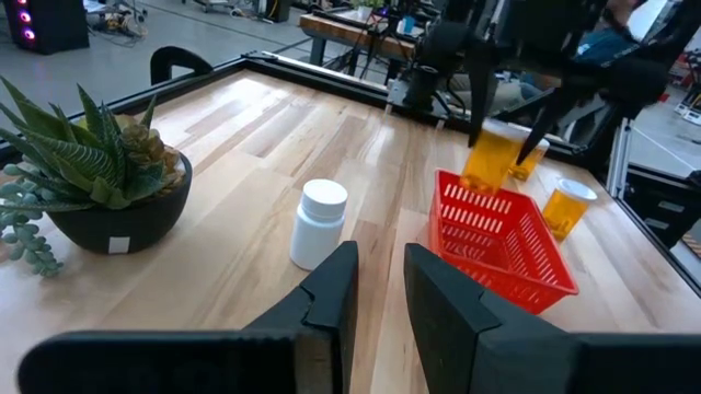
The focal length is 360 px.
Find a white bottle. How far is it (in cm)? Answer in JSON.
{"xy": [319, 223], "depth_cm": 27.3}
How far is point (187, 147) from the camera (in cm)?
42.5
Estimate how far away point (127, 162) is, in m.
0.220
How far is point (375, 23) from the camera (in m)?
1.855
